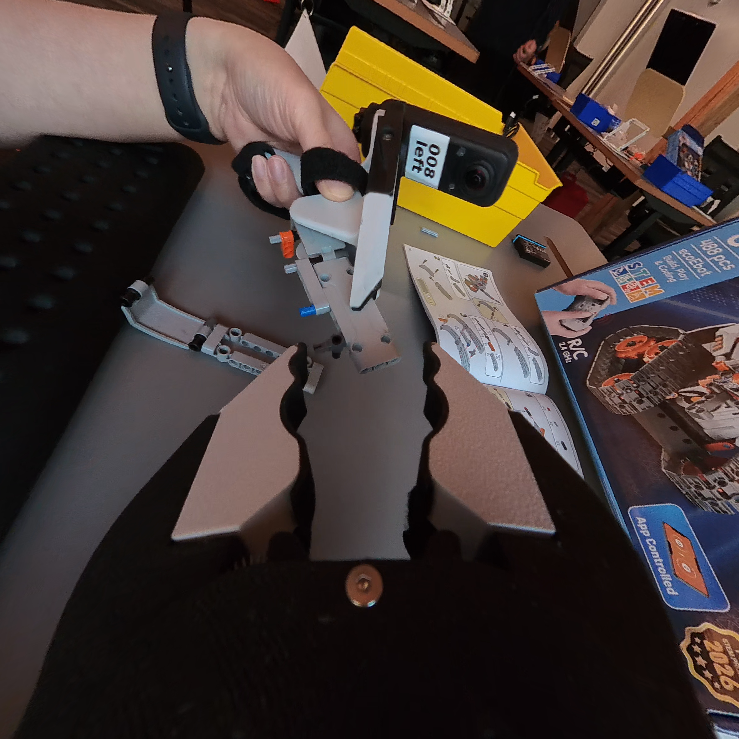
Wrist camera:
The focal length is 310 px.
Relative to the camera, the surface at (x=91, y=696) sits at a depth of 4.0 centimeters.
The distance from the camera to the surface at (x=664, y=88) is 166.1 centimeters.
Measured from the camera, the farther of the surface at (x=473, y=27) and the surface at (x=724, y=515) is the surface at (x=473, y=27).
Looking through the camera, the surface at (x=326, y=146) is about 18.1 centimeters away.
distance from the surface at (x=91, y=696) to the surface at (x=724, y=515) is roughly 28.0 centimeters
